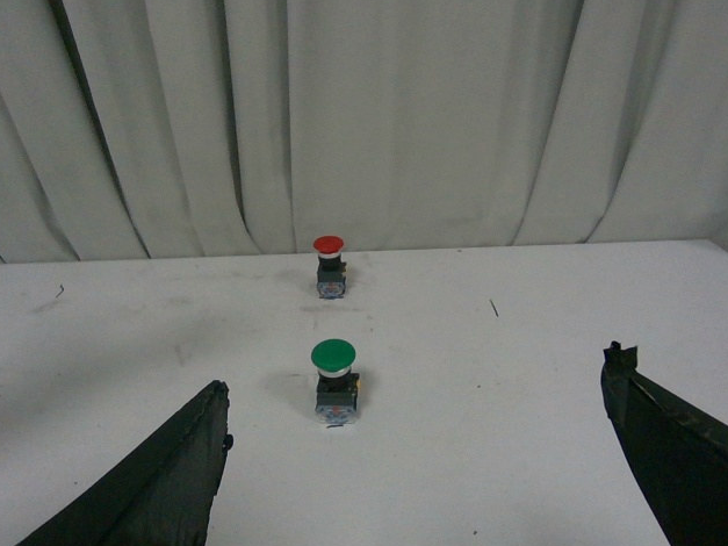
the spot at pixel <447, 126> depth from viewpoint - 60.1 cm.
